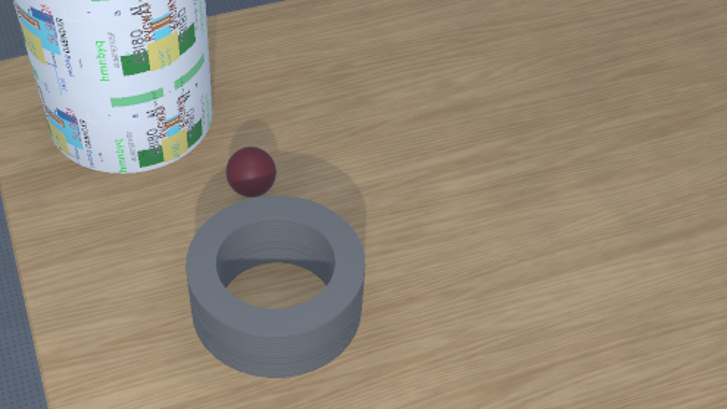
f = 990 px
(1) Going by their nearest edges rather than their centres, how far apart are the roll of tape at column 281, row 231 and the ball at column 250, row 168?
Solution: about 3.5 cm
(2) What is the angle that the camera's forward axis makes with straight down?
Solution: about 43 deg
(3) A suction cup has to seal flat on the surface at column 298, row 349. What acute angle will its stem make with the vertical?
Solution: about 90 deg
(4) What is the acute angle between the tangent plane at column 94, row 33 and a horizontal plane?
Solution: about 89 deg
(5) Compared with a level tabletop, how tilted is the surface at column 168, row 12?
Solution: about 89 deg
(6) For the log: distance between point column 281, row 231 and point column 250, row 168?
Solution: about 6.4 cm
